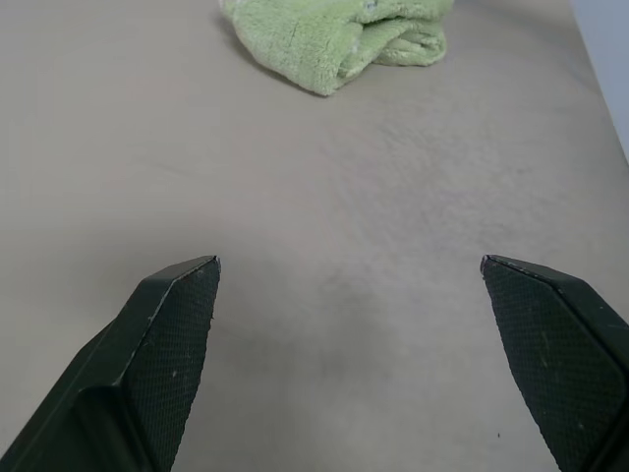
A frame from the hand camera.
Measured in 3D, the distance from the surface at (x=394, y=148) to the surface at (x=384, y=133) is 0.6 in.
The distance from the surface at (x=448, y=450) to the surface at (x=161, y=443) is 5.0 in.
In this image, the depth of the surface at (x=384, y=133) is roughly 10.5 in.
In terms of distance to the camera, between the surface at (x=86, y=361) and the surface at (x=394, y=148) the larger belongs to the surface at (x=394, y=148).
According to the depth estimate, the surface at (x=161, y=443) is 2.6 in from the camera.
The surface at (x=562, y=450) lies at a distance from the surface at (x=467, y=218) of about 7.0 in.
